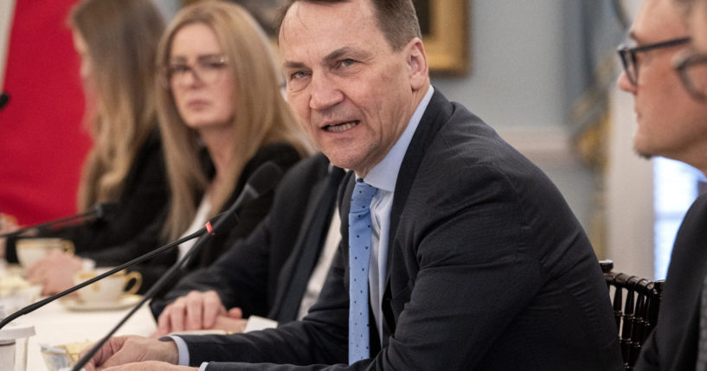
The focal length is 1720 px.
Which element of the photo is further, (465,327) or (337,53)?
(337,53)

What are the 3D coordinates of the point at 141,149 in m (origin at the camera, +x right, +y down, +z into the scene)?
(-0.82, -0.14, 6.68)

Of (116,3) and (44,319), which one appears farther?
(116,3)

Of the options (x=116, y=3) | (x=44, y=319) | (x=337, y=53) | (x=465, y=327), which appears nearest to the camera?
(x=465, y=327)

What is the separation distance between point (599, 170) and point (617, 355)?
5440 millimetres

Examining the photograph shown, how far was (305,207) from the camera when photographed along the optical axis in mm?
4402

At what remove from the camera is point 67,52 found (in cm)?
877

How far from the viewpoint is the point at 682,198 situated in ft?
25.4

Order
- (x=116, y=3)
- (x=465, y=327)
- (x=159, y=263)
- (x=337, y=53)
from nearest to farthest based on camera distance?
1. (x=465, y=327)
2. (x=337, y=53)
3. (x=159, y=263)
4. (x=116, y=3)

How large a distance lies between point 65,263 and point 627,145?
317 centimetres

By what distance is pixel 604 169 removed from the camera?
7852 millimetres

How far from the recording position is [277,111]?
18.0ft

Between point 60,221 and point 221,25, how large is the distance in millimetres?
1321

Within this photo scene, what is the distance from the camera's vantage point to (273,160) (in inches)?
203

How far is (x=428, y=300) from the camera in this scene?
2.40 metres

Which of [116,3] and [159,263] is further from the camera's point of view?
[116,3]

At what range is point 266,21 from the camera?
8.51 m

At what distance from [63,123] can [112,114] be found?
1791 millimetres

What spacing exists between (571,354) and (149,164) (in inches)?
162

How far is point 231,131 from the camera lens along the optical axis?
18.7ft

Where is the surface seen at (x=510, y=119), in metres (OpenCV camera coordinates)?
(0.78, -0.32, 8.47)

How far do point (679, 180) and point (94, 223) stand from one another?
270 cm

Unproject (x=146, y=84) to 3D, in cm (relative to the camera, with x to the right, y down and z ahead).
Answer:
(-83, -41, 689)
